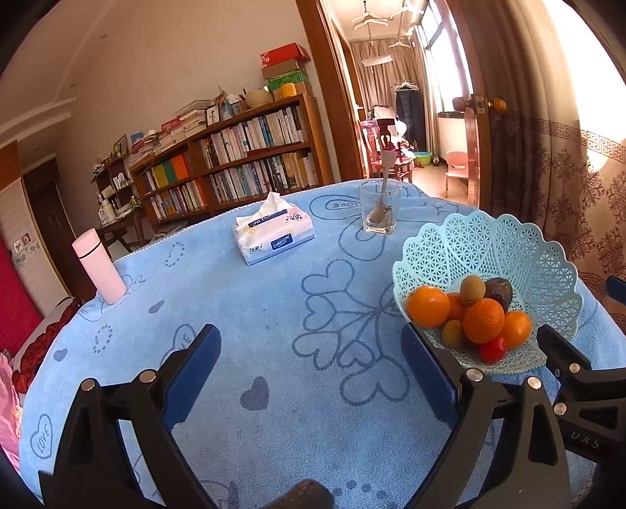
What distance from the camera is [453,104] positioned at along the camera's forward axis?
1.771ft

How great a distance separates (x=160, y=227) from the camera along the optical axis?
185.7cm

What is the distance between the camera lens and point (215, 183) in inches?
58.99

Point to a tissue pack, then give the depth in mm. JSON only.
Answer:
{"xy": [274, 231], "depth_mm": 386}

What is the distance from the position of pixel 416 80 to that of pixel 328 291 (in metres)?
5.190

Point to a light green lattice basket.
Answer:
(520,251)

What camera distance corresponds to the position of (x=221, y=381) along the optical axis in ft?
0.709

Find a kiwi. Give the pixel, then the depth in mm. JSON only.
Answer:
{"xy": [472, 289], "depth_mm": 174}

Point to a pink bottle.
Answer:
(100, 268)

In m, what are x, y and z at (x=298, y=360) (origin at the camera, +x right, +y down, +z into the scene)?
(-0.012, 0.102, 0.226)

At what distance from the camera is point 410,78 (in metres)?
3.500

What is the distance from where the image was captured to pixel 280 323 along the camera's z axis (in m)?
0.273

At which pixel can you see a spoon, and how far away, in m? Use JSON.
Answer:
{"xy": [380, 208], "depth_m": 0.367}

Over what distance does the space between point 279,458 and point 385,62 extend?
5484mm

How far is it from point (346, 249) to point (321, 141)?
107.8 cm

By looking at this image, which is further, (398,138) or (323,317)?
(398,138)

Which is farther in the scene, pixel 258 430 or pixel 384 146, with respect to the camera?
pixel 384 146

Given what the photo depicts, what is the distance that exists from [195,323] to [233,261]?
143 millimetres

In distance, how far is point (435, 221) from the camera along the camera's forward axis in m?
0.374

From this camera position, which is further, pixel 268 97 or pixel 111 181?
pixel 111 181

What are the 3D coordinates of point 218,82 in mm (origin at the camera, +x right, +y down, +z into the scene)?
(-583, -1109, 1144)

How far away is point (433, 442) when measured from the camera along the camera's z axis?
0.126m
